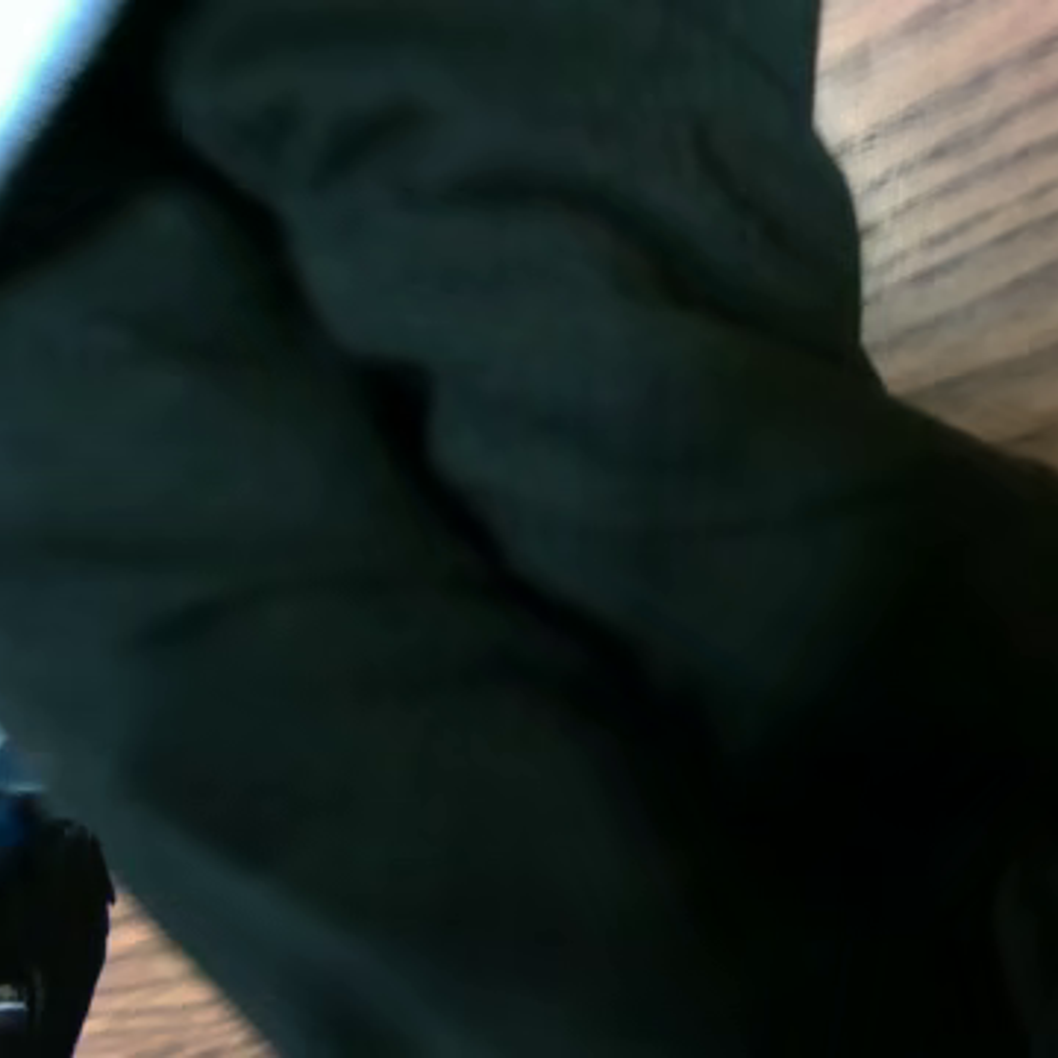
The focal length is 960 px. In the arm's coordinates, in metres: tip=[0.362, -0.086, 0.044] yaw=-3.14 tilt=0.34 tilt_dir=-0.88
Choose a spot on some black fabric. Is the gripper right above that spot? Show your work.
Black fabric: pixel (568, 677)
Spot straight below the gripper: (594, 770)
Gap right in the image ≈ -0.005 m
Gap up in the image ≈ 0.009 m
Image right, in the arm's axes = (cos(yaw), sin(yaw)) = (cos(-3.14), sin(-3.14)) = (-1.000, -0.002)
Image up, in the arm's axes = (-sin(yaw), cos(yaw)) = (0.002, -1.000)
Move = gap right × image right + gap up × image up = -0.005 × (-1.000, -0.002) + 0.009 × (0.002, -1.000) = (0.005, -0.009) m
Goal = tip + move = (0.362, -0.086) + (0.005, -0.009) = (0.367, -0.095) m
Length of the move = √(0.005² + (-0.009)²) = 0.010 m
Lined up (within 0.02 m)? 0.010 < 0.02, so yes
